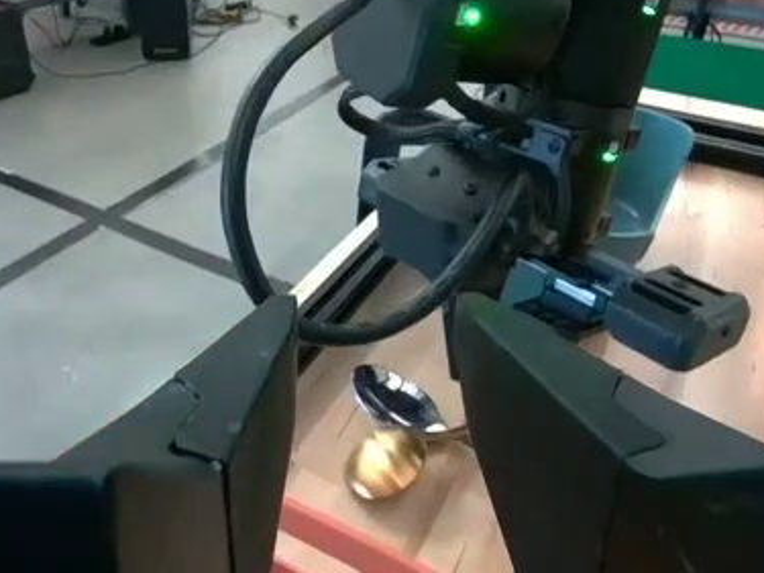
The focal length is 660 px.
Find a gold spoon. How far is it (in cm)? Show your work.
Location: (388, 459)
Edges: (386, 428), (419, 474)
Size in the image = sqrt((419 - 386)^2 + (474 - 428)^2) = 57 px
Real size ≈ 2.6 cm
Distance = focal length * real size / size in the image = 660 * 2.6 / 57 = 30.1 cm
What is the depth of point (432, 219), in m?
0.255
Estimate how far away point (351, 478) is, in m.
0.307
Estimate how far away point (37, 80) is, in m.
3.184
